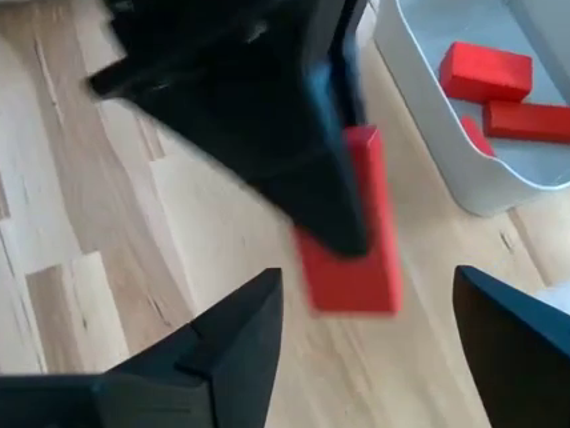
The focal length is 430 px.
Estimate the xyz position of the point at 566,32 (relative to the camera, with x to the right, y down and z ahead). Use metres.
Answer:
(0.212, -0.137, 0.300)

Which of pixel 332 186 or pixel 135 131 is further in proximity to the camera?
pixel 135 131

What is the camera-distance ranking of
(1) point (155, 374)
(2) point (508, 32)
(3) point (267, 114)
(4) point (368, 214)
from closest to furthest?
(1) point (155, 374) < (3) point (267, 114) < (4) point (368, 214) < (2) point (508, 32)

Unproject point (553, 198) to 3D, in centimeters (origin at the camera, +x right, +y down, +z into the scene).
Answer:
(20.1, -1.2, 30.3)

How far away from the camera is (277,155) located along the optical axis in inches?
4.71

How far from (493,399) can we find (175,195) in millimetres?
247

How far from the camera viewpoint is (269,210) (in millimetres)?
294

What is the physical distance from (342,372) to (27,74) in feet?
0.97

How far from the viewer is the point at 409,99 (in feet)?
1.01

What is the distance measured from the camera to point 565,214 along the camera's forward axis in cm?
29.8

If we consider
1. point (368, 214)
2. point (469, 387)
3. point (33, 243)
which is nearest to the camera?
point (368, 214)

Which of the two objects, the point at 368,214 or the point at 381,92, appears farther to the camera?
the point at 381,92

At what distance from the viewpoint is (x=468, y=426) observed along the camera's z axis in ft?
0.84

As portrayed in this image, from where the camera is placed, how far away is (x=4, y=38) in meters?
0.33

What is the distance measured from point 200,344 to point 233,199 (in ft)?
0.75

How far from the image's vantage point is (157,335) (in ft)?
0.89

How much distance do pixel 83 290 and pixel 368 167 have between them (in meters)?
0.22

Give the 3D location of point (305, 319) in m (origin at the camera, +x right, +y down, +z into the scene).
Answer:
(0.014, 0.066, 0.274)

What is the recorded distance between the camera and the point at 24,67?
32.0 centimetres

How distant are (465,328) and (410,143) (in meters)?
0.24

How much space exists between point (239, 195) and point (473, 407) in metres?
0.20

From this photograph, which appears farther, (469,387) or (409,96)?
(409,96)

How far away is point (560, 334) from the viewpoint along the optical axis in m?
0.07
